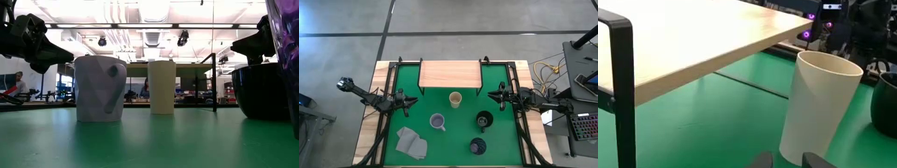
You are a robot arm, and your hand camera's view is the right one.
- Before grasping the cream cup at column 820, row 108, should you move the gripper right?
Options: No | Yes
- Yes
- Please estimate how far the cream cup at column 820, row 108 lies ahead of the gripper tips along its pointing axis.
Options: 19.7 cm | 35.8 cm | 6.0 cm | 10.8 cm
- 19.7 cm
